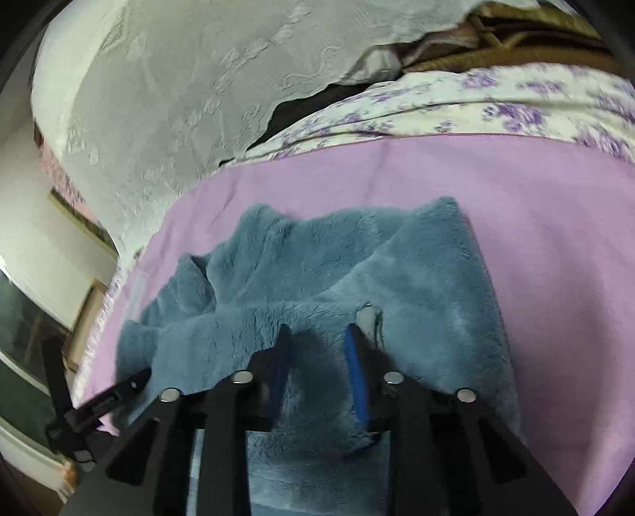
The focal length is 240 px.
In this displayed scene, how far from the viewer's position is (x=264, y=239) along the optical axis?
19.1 cm

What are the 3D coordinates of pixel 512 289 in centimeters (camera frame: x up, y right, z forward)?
(-0.9, 8.8, 8.6)

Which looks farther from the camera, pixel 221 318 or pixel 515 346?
pixel 221 318

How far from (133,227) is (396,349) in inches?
37.37

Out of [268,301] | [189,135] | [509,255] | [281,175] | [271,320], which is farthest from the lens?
[189,135]

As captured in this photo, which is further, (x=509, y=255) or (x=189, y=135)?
(x=189, y=135)

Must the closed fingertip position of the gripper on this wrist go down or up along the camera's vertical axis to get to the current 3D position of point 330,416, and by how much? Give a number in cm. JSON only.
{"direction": "down", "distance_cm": 3.3}

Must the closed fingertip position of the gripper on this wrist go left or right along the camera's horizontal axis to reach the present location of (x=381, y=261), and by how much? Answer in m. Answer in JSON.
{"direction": "right", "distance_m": 0.030}

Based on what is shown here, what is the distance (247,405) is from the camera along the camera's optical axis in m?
0.069

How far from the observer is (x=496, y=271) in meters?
0.095

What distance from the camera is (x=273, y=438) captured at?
10.1 centimetres

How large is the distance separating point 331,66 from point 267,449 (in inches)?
19.91

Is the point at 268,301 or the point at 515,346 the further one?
the point at 268,301

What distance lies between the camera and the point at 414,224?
0.112 metres

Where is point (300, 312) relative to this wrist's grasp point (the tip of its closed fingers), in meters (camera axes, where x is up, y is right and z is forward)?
(0.013, -0.012, 0.006)

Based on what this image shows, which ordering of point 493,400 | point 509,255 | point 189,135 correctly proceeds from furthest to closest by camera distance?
point 189,135 → point 509,255 → point 493,400

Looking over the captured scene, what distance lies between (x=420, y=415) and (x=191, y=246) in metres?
0.360

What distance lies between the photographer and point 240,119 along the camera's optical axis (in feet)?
1.458

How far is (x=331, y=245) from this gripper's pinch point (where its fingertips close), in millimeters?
61

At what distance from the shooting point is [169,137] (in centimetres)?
47.6

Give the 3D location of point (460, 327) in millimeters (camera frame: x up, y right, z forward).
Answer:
(-25, 61, 91)

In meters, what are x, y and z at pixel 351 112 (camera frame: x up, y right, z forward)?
(0.196, 0.040, 0.257)

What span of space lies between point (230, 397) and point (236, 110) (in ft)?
1.793

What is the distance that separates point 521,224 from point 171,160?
2.418 feet

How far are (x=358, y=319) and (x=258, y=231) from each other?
12.0 cm

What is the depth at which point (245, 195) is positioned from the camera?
315mm

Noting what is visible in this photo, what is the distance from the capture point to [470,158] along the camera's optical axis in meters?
0.135
